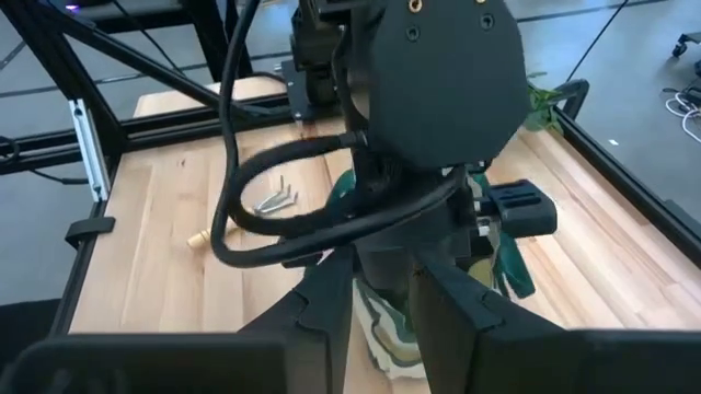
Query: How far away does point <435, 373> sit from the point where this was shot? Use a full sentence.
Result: From the look of it, point <435, 373> is 8.3 centimeters from the camera.
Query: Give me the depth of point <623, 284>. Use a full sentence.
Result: The photo places point <623, 284> at a depth of 40.3 centimeters.
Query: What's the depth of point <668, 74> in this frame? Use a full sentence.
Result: Point <668, 74> sits 221.8 centimeters from the camera.
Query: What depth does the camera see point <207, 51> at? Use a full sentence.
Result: In camera coordinates, point <207, 51> has a depth of 102.0 centimeters.
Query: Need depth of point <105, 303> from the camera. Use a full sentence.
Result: From where the picture was taken, point <105, 303> is about 41.9 centimeters away.
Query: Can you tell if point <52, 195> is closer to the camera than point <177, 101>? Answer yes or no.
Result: no
